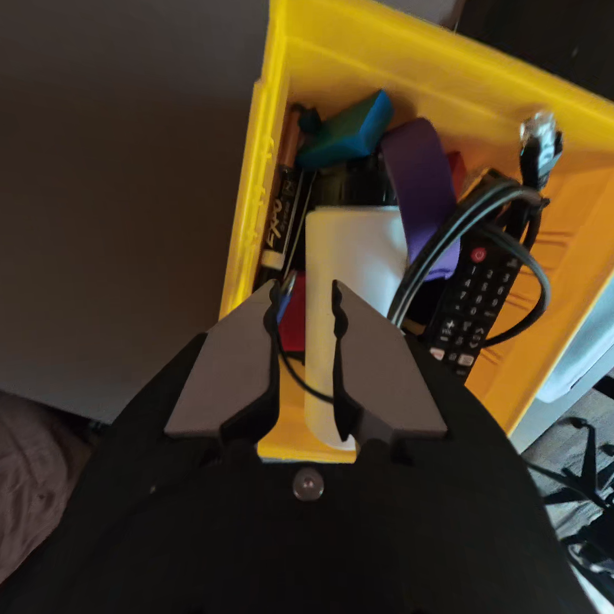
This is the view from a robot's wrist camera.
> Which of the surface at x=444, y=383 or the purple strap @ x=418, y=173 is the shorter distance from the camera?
Looks like the surface at x=444, y=383.
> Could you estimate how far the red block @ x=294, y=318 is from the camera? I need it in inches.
It's roughly 8.2 in from the lens.
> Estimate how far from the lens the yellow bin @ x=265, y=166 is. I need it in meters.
Approximately 0.133 m.
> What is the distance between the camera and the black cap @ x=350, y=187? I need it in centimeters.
Approximately 15.5 cm.
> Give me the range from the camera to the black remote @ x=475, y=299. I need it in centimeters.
I'd estimate 17.5 cm.
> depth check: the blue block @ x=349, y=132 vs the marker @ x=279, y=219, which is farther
Farther: the marker
